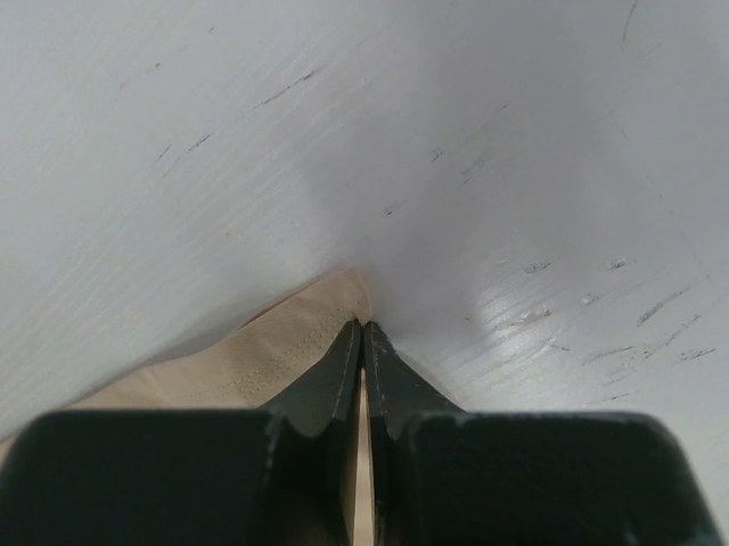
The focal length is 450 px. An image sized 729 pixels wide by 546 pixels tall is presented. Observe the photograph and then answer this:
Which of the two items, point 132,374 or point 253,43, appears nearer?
point 253,43

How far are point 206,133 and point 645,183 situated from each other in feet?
0.425

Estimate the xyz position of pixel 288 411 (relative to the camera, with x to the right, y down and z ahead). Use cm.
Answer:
(-1.2, 2.3, 7.6)

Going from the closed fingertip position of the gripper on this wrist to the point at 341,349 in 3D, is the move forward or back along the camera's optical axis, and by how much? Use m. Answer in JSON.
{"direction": "back", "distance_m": 0.035}

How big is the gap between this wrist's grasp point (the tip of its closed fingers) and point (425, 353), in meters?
0.025

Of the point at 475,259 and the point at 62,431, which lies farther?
the point at 475,259

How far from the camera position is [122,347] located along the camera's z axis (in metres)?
0.171

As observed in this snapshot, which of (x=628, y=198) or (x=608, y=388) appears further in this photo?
(x=608, y=388)

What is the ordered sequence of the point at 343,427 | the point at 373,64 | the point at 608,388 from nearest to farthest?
the point at 343,427
the point at 373,64
the point at 608,388

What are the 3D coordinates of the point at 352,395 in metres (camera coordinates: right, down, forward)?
(-0.002, 0.022, 0.085)

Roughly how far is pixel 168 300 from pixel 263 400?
50 millimetres

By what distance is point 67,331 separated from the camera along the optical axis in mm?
172

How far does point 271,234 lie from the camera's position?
145 millimetres

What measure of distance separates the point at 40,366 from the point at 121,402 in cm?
3.8

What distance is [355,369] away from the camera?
10.4 centimetres

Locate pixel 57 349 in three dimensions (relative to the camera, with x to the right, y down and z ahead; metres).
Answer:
(-0.121, 0.028, 0.176)

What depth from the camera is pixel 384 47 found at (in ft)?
0.397

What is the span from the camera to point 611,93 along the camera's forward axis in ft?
0.381

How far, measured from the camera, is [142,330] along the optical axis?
167 mm

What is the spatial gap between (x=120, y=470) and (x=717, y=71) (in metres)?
0.149

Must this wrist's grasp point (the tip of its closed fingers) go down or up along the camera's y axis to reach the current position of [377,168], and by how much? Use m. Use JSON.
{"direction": "up", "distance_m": 0.050}

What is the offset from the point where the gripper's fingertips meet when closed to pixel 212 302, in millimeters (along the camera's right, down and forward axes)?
(-51, -9, 8)

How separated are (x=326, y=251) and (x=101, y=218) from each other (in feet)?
0.260

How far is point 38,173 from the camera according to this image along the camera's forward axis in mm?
151

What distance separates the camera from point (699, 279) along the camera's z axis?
0.422ft

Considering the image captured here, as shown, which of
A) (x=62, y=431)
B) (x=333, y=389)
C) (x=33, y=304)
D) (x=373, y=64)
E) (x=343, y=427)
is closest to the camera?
(x=62, y=431)

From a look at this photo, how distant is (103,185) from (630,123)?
0.533ft
